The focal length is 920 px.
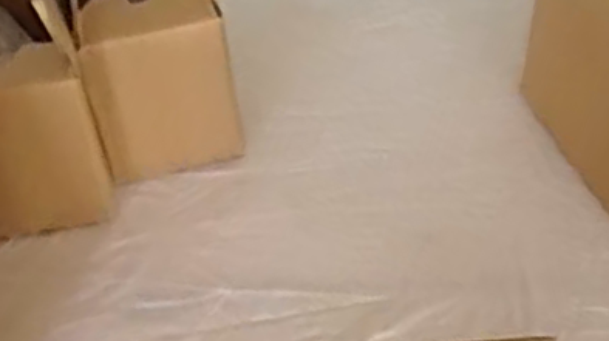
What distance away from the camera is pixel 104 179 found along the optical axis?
616 millimetres

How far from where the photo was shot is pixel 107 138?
2.035 ft

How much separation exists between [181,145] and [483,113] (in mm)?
218

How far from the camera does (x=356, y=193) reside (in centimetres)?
61.7

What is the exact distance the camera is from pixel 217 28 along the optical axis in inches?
23.12

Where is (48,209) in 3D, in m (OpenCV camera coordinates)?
(-0.166, 0.025, 0.614)

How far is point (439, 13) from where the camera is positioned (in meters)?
0.788

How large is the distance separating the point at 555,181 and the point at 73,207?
31.9 cm

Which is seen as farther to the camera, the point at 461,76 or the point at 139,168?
the point at 461,76

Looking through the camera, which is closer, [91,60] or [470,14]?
[91,60]

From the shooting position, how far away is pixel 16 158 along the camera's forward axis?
586mm

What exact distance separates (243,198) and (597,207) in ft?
0.761

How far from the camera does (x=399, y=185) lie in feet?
2.032

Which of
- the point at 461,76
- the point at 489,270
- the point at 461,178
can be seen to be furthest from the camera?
the point at 461,76

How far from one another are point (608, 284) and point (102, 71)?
33.4 centimetres

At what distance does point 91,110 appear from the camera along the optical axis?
59.1 cm

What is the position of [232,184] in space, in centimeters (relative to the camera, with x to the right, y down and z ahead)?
(-4.8, 0.9, 63.1)

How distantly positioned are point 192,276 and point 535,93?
0.908 ft

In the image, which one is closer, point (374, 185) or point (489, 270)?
point (489, 270)

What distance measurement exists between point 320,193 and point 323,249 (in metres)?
0.049

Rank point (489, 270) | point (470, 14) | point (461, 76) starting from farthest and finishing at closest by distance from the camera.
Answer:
point (470, 14) > point (461, 76) > point (489, 270)

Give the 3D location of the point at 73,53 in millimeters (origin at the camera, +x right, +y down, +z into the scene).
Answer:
(-137, -70, 557)

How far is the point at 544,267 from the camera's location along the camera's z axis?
1.830 feet
